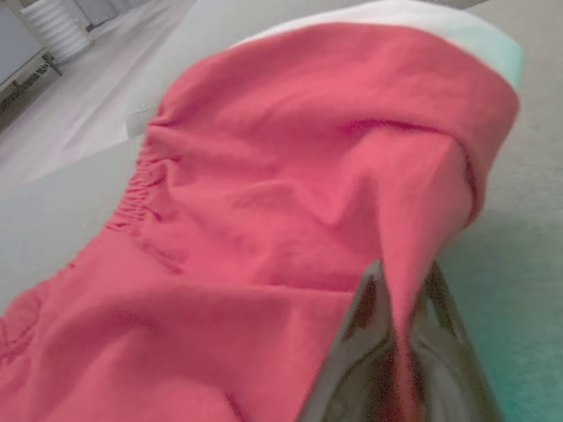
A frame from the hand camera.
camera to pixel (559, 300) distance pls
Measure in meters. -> Maybe 0.115 m.
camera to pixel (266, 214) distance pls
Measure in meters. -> Maybe 0.125 m.
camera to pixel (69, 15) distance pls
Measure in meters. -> Maybe 3.320 m.
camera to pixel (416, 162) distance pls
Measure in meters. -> Maybe 0.091 m.
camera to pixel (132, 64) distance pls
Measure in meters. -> Maybe 2.469 m.
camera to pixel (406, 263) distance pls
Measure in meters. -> Maybe 0.084 m.
